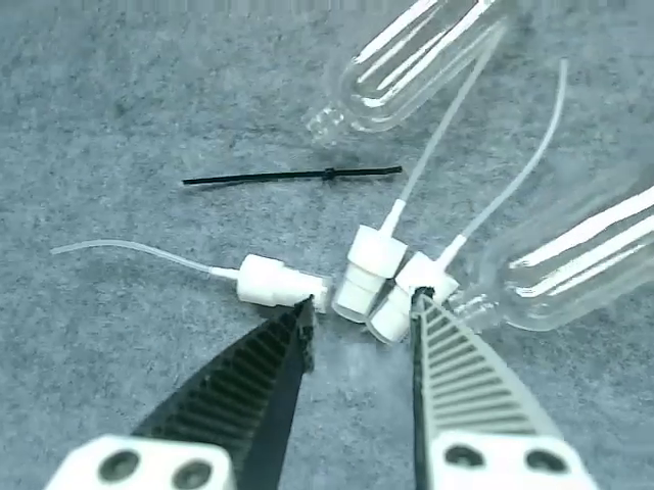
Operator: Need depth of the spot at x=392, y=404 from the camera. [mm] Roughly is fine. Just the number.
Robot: 215
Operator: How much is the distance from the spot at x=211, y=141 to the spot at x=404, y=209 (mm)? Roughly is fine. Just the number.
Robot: 104
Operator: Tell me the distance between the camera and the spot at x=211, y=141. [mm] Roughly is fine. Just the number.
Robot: 235
